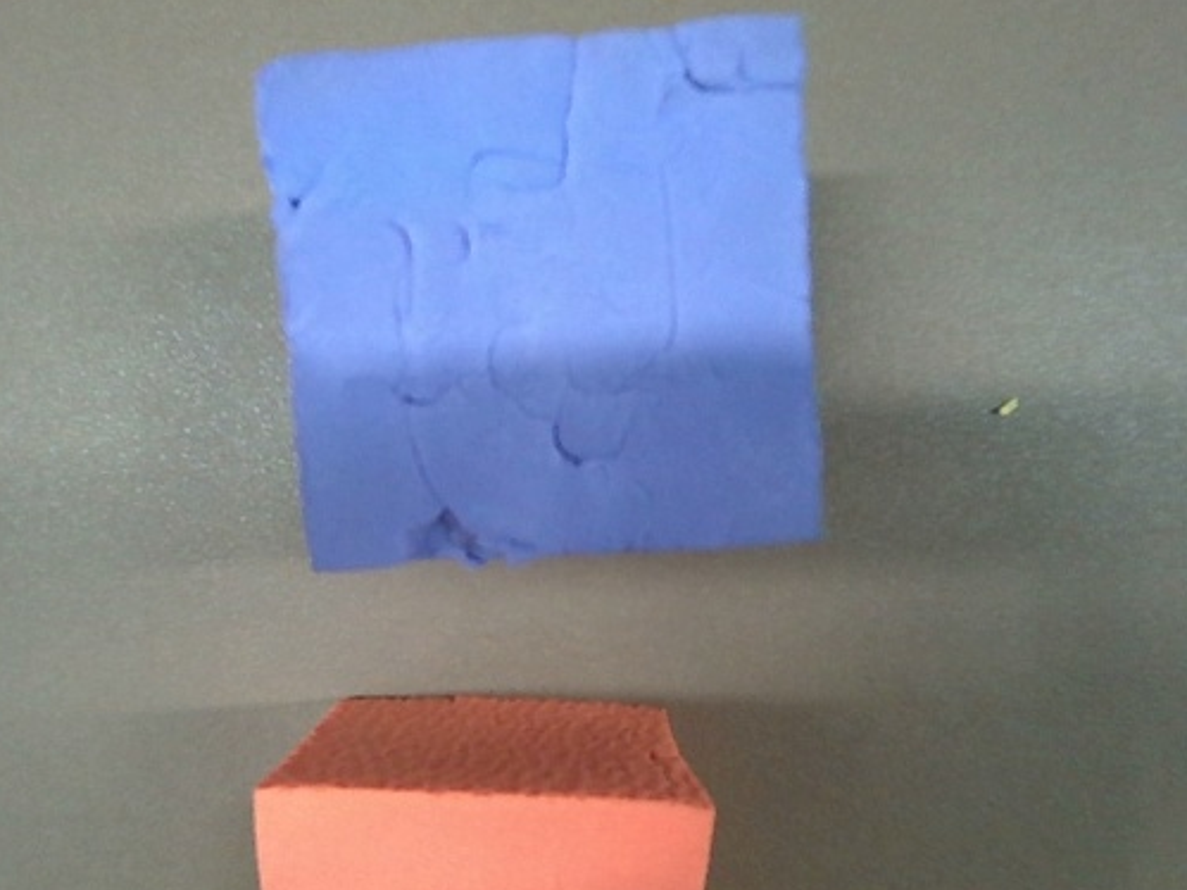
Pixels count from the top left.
### Is the measured width of the purple block at (541, 236) above 3 cm? Return JSON.
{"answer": true}

### Camera directions only: what left/right, up/down and forward/back move takes the purple block at (541, 236) to the orange block at (484, 867)? [centimeters] Count left and up and forward as positive. Return JSON.
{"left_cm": 0.8, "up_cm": -7.6, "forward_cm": 2.1}

